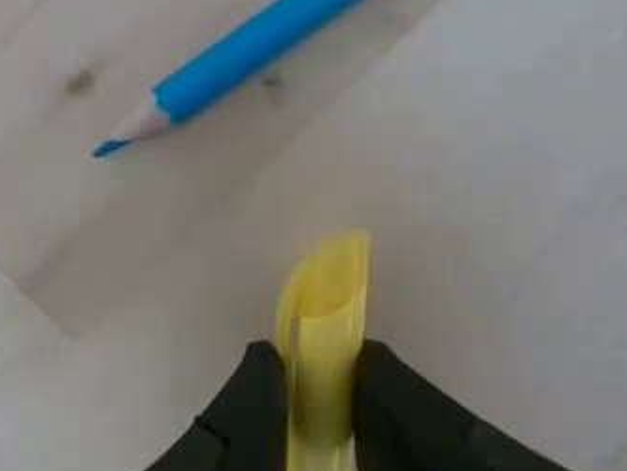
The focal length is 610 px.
**Question:** What depth does the camera see the yellow pencil located at (x=318, y=358) at?
**Answer:** 10.0 centimeters

**Question:** Determine whether the blue pen located at (x=280, y=36) or the point at (x=595, y=394) is closer to the camera.
**Answer:** The blue pen located at (x=280, y=36)

**Question:** How far away from the viewer does the point at (x=431, y=38) sit?
**Answer:** 11.4 centimeters

**Question:** Please compute the straight-line distance between the point at (x=59, y=21) and the point at (x=78, y=400).
**Answer:** 7.2 centimeters

**Question:** the depth at the point at (x=618, y=337)?
**Answer:** 12.7 centimeters

**Question:** The point at (x=593, y=252) is how far from the camera?
**Answer:** 12.3 centimeters

**Question:** Camera distance of the point at (x=59, y=21)?
**Answer:** 10.7 centimeters

**Question:** What's the depth of the point at (x=301, y=154) in this frame?
**Answer:** 11.5 centimeters

